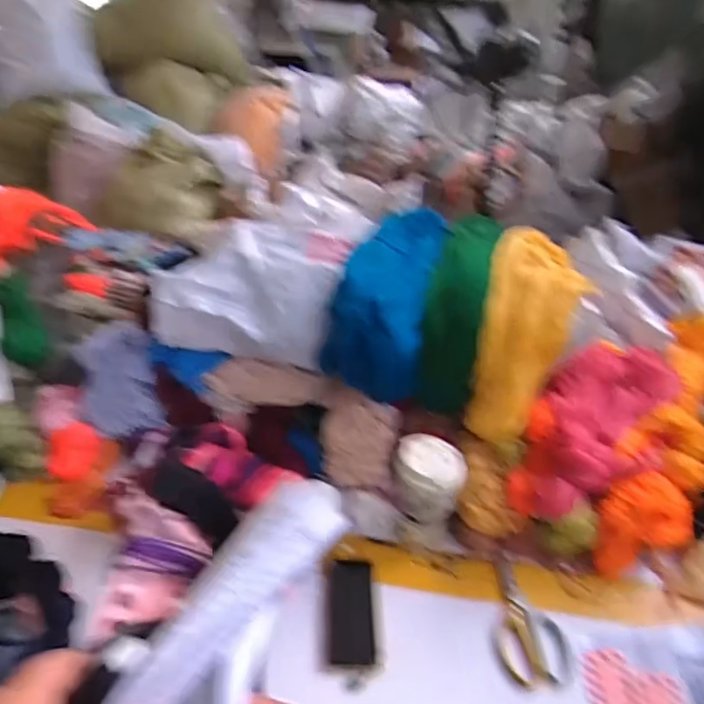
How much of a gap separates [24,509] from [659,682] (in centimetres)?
95.6

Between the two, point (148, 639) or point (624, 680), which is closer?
point (148, 639)

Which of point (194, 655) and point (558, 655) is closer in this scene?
point (194, 655)

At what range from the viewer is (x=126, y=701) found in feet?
0.979

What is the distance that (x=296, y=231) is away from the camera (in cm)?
110.0

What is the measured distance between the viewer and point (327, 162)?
8.777 feet

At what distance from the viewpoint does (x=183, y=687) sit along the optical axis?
31.3 cm

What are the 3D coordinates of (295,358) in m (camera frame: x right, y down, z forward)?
(-0.093, 0.011, 0.962)

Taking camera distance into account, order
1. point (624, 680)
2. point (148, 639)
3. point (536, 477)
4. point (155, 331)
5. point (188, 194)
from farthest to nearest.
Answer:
point (188, 194) > point (155, 331) > point (536, 477) > point (624, 680) > point (148, 639)

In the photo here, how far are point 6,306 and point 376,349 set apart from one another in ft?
2.439

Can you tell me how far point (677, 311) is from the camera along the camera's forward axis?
129.7 centimetres

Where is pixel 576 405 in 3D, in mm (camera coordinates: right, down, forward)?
(381, 91, 990)

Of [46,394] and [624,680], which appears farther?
[46,394]

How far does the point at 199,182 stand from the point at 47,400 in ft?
5.254

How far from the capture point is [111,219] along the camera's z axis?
86.49 inches

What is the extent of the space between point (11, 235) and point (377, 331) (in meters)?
1.009

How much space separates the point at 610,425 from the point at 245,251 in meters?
0.664

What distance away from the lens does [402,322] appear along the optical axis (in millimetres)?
874

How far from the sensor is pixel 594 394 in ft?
3.247

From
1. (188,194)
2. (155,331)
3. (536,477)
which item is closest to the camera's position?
(536,477)

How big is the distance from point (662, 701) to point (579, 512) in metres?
0.251

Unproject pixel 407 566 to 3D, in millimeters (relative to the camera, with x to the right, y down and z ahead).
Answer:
(85, 328, 893)

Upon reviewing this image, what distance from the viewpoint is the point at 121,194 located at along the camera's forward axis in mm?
2203
